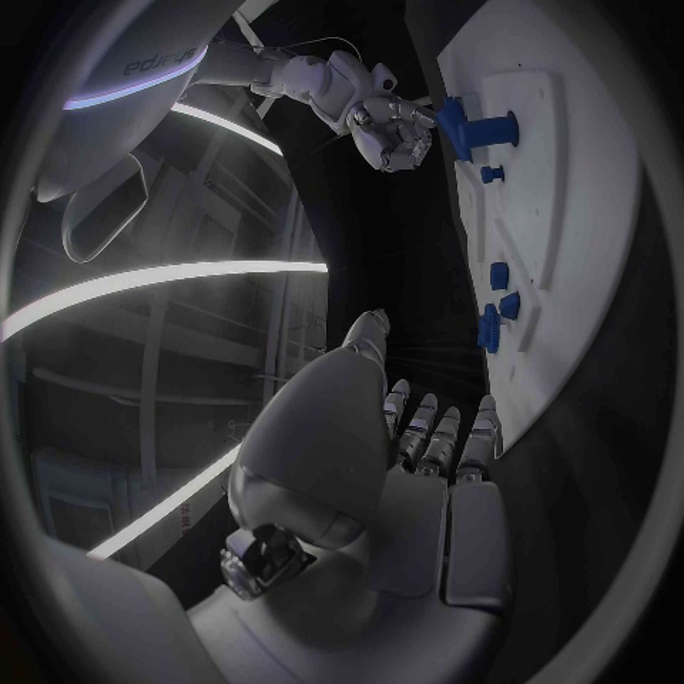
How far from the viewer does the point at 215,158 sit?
1637 millimetres

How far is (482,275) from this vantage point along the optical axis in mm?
223

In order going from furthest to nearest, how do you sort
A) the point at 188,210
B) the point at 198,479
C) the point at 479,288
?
the point at 188,210 > the point at 198,479 > the point at 479,288

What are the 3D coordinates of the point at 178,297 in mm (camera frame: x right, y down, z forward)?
(-1665, -362, 1512)

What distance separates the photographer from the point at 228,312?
1.993 m

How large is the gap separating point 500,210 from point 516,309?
67mm

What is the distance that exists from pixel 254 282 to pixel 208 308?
62.9 cm

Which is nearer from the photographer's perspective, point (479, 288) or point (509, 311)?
point (509, 311)

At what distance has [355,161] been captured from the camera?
3.461 feet

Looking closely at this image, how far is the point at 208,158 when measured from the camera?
1562 millimetres

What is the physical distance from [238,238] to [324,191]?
4.650 feet

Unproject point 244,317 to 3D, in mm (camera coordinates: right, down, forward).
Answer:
(-1209, -241, 2157)

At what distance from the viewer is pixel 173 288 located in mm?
1454

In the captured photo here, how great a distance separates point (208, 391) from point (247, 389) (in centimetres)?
48.8

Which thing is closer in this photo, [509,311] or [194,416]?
[509,311]

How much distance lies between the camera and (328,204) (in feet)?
4.448

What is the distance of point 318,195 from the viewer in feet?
4.363

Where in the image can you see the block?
(478, 133)
